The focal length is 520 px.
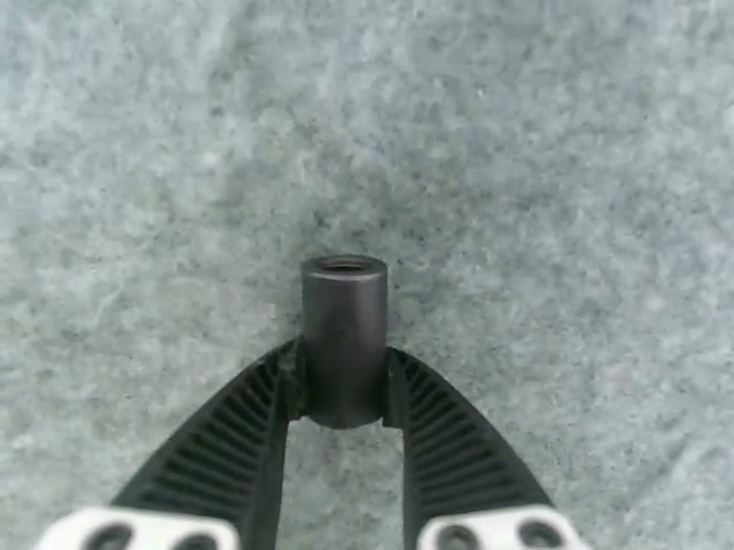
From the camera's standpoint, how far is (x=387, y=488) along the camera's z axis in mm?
131

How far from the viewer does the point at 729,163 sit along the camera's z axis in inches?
4.79

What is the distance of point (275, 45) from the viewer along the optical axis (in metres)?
0.117

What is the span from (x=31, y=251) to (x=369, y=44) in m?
0.093

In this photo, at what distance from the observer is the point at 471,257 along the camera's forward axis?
124mm

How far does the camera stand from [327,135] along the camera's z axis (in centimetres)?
12.0

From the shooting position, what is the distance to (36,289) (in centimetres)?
12.5

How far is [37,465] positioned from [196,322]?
56 mm

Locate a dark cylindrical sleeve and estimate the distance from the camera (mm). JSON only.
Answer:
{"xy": [345, 332], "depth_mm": 109}

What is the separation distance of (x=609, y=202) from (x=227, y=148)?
90 mm

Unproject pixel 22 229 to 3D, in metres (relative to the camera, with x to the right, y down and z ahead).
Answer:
(-0.080, -0.010, 0.123)

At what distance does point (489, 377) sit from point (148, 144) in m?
0.098

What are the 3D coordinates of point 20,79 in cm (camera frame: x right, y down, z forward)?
(-7.8, -4.4, 11.8)

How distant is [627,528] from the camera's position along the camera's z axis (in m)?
0.134

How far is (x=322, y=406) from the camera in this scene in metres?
0.114
